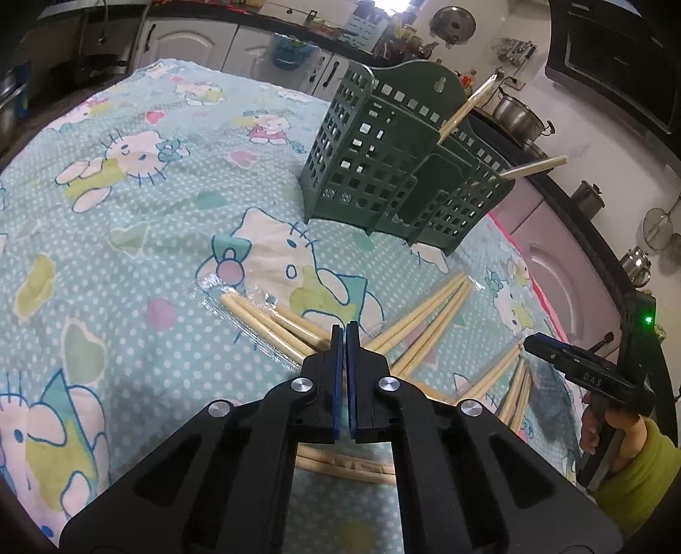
foreground pick, pixel (385, 379) vs pixel (330, 252):
pixel (385, 379)
closer one (pixel (255, 360), pixel (433, 231)):
pixel (255, 360)
sensor-to-pixel (449, 178) distance (centimetres):
19.4
closest to lens, pixel (310, 271) or pixel (236, 311):
pixel (236, 311)
pixel (449, 178) / pixel (330, 252) distance (centimetres):
11.6
